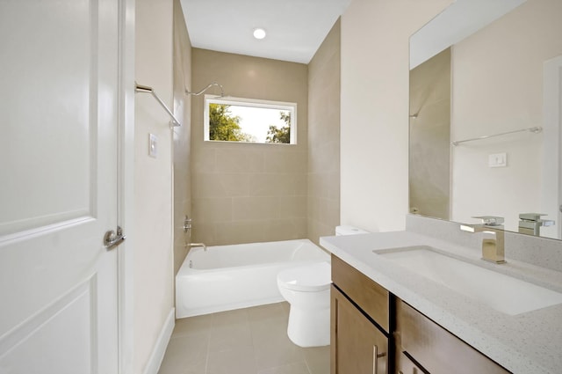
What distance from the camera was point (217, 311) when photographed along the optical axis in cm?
199

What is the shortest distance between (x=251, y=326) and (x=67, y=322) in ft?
4.85

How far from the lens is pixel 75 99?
23.7 inches

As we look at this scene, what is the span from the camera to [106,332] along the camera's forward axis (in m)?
0.75

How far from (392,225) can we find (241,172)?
1895 millimetres

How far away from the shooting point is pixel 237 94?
9.00 ft

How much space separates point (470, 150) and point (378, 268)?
76 centimetres

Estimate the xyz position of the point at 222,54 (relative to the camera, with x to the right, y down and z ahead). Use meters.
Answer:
(-0.73, -1.66, 2.69)

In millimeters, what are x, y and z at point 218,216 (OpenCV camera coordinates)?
(-800, 369, 2742)

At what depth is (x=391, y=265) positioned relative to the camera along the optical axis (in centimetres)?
71

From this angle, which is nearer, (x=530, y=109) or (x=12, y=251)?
(x=12, y=251)

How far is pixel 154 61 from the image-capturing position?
4.45 feet

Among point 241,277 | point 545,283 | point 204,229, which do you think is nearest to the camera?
point 545,283

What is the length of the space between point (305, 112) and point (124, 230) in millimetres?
2629

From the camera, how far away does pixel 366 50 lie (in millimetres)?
1765

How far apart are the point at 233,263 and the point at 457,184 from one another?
2409mm

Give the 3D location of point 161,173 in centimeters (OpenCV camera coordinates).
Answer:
(-84, -9, 151)

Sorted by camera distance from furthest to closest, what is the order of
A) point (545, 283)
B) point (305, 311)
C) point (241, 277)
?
point (241, 277)
point (305, 311)
point (545, 283)

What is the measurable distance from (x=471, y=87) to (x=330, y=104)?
153 centimetres

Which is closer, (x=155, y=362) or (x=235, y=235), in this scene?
(x=155, y=362)

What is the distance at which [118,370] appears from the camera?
828 mm

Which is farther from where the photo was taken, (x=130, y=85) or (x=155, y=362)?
(x=155, y=362)

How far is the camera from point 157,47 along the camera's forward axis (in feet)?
4.65
